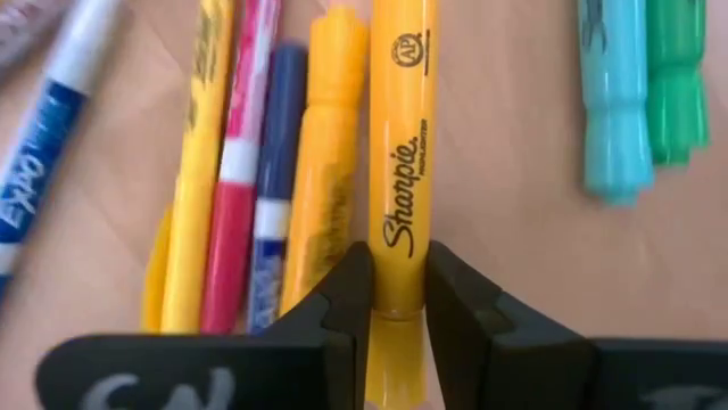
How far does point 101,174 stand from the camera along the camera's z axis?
116 mm

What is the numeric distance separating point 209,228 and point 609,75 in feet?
0.427

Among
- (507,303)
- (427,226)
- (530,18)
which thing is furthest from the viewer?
(530,18)

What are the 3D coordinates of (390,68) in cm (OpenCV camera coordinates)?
(0.7, -3.4, 9.2)

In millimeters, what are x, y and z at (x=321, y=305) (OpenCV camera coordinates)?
(-8, 19, 67)

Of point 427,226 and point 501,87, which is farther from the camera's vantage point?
point 501,87

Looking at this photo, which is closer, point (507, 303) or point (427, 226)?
point (507, 303)

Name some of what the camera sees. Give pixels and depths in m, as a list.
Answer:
- orange-yellow Sharpie highlighter (400, 136): 0.092 m

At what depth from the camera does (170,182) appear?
11.8 centimetres

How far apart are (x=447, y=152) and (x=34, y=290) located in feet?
0.462

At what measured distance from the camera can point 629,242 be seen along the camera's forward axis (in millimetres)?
129

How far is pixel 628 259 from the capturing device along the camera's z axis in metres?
0.130

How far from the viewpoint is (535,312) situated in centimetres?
6.7

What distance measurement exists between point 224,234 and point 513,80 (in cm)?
10.6

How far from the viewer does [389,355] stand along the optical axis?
99 millimetres

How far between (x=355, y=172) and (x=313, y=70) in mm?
32

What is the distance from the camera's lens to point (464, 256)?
0.126m

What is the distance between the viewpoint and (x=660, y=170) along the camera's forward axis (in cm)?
12.9
